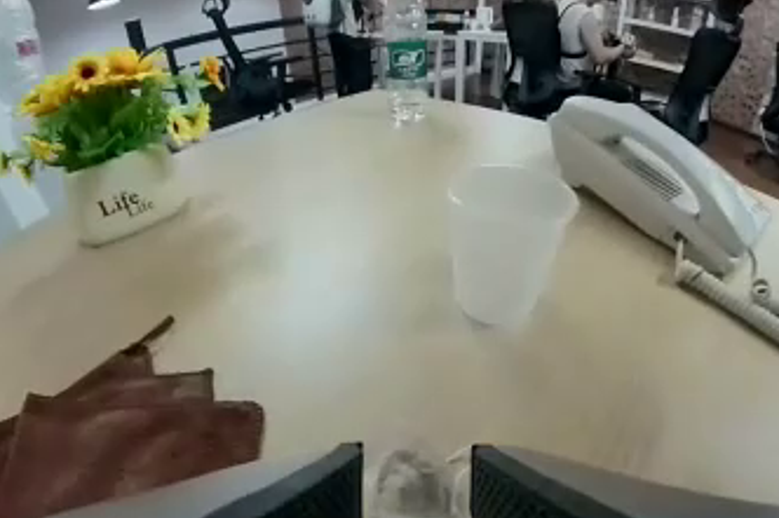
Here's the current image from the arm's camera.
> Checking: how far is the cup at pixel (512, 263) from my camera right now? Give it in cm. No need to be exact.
18 centimetres
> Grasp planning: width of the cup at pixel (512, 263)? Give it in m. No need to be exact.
0.06 metres
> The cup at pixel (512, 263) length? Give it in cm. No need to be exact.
9 centimetres
